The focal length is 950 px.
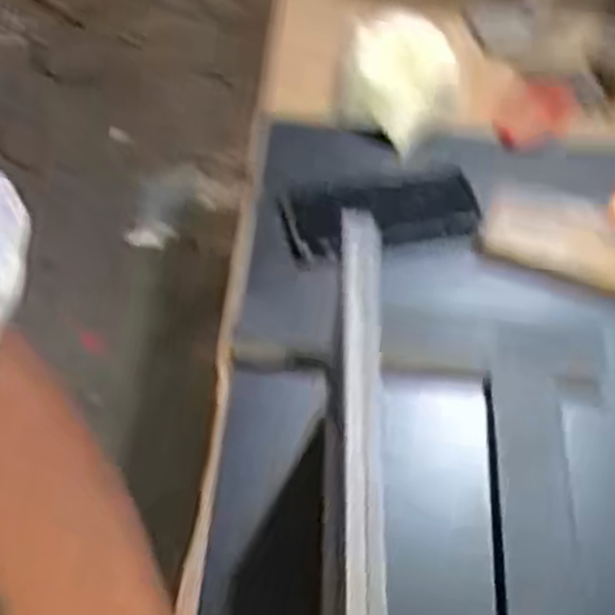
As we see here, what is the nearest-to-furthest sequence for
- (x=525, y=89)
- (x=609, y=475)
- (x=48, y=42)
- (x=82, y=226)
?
(x=609, y=475) < (x=525, y=89) < (x=82, y=226) < (x=48, y=42)

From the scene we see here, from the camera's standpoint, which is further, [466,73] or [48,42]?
[48,42]

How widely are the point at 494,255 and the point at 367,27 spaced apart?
25.7cm

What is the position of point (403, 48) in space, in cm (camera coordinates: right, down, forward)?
(8.6, -23.2, 86.5)

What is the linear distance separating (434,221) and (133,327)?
1.14 metres

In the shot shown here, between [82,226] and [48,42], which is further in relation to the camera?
[48,42]

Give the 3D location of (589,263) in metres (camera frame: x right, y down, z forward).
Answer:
(0.232, -0.036, 0.786)

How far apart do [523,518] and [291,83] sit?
476 mm

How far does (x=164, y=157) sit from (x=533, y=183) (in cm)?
123.9

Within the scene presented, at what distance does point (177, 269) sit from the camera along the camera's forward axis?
5.929 feet

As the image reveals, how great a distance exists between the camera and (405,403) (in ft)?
2.50

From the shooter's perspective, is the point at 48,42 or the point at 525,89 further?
the point at 48,42

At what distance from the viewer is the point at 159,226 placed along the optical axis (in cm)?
185.2

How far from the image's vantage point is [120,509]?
1.287ft

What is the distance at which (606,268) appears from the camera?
78.0cm

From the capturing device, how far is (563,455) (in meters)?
0.75

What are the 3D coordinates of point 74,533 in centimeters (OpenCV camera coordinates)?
(-9.3, 9.1, 37.8)

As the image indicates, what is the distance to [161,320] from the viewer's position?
181.7 cm

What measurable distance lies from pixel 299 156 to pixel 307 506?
1.030ft

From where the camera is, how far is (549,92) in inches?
35.75

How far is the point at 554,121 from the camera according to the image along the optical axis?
2.967 ft

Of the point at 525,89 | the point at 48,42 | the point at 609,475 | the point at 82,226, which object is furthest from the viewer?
the point at 48,42

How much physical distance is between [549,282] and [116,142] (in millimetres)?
1432
